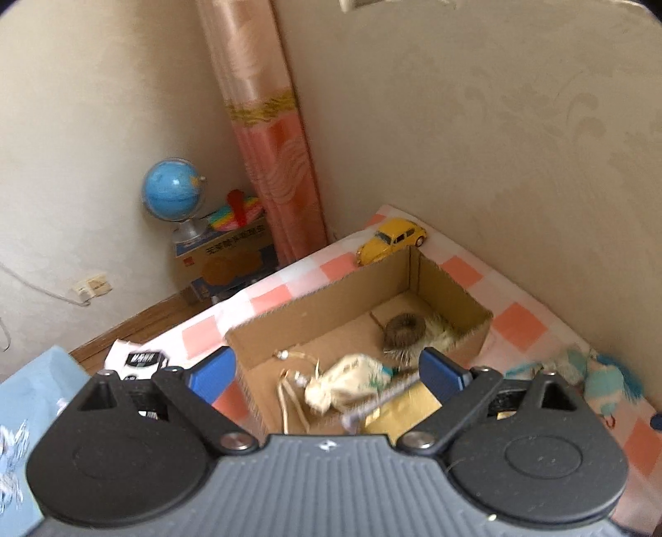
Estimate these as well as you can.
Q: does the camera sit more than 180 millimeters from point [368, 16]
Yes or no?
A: Yes.
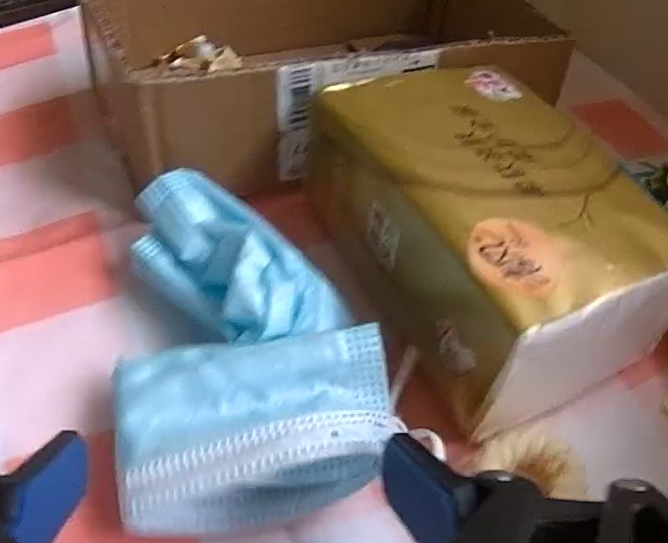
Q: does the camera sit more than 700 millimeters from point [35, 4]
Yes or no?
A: Yes.
